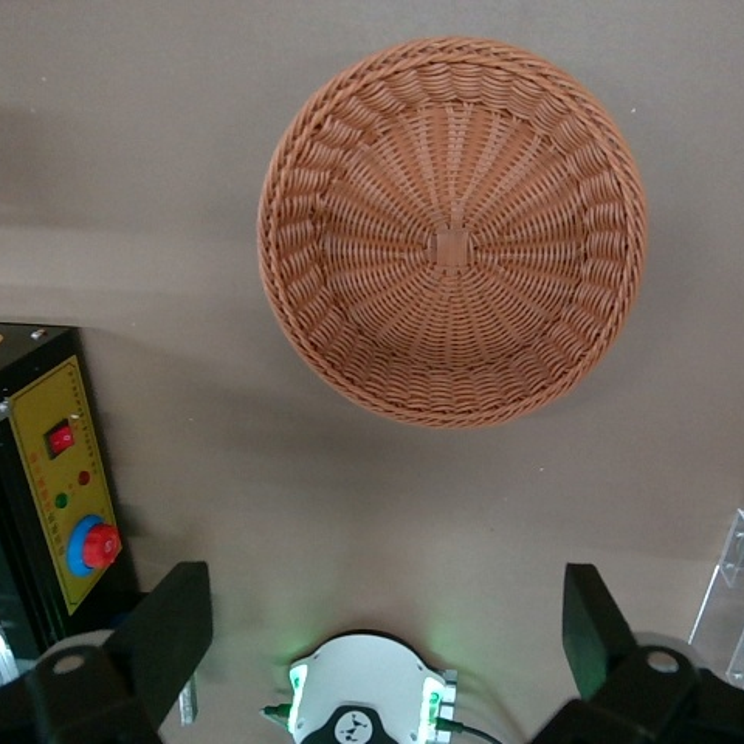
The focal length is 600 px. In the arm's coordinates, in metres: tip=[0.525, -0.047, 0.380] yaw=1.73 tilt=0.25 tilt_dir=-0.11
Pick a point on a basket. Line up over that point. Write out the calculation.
Basket: pixel (454, 202)
Where the gripper would land: (448, 267)
Error right in the picture ≈ 0.005 m
Error up in the picture ≈ 0.053 m
Picture right, in the arm's axes = (cos(yaw), sin(yaw)) = (cos(1.73), sin(1.73)) = (-0.159, 0.987)
Picture up, in the arm's axes = (-sin(yaw), cos(yaw)) = (-0.987, -0.159)
Move = error right · picture right + error up · picture up = 0.005 · (-0.159, 0.987) + 0.053 · (-0.987, -0.159) = (-0.053, -0.003) m
Goal = tip + move = (0.525, -0.047) + (-0.053, -0.003) = (0.472, -0.050) m
Distance to move = √((-0.053)² + (-0.003)²) = 0.053 m
Lined up already (within 0.02 m)? 0.053 ≥ 0.02, so no
